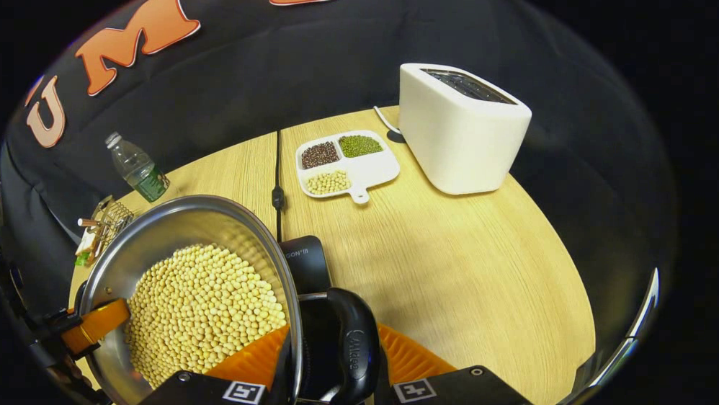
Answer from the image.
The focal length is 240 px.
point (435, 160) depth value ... 11.8 in.
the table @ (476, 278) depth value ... 8.9 in.
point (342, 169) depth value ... 13.5 in.
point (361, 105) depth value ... 22.4 in.
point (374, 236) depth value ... 10.7 in.
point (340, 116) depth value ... 19.6 in.
